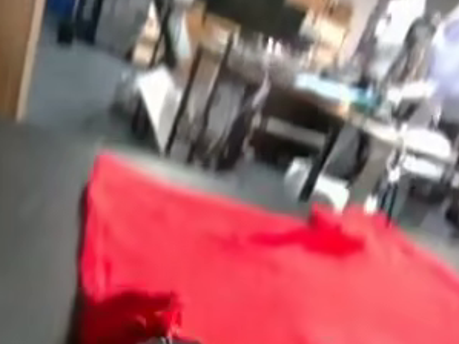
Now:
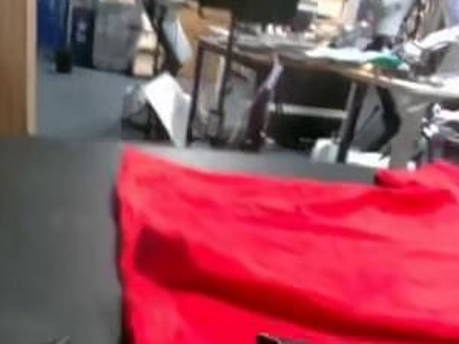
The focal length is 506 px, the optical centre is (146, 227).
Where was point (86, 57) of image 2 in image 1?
[89, 34]
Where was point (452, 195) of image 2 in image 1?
[366, 244]
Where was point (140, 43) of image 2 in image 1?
[143, 32]
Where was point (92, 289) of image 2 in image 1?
[48, 269]
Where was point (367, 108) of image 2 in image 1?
[342, 141]
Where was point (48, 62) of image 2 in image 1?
[50, 32]
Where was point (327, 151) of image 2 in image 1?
[299, 174]
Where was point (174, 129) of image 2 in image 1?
[160, 125]
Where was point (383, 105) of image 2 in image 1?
[358, 140]
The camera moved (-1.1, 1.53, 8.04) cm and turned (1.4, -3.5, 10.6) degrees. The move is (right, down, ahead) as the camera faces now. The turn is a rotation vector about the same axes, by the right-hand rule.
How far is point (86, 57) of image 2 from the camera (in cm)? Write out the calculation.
In image 1: (89, 34)
Lens distortion: small
With the camera's turn undone = (89, 34) rotated by (-1.4, 3.5, -10.6) degrees = (88, 60)
Parallax in y = 60 - 57 = 3 px, too small to triangulate
Depth: about 632.8 cm
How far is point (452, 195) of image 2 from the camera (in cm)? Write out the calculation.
In image 1: (366, 244)
Lens distortion: small
With the camera's turn undone = (366, 244) rotated by (-1.4, 3.5, -10.6) degrees = (404, 212)
Parallax in x = 404 - 452 = -48 px
Pixels from centre = 404 - 146 = 258 px
Depth = (focal length * move right - pixels from centre * move ahead) / parallax = (506 * (-1.1) - 258 * 8.04) / (-48) = (-556.6 - 2074.32) / (-48) = -2630.92 / (-48) = 54.8 cm
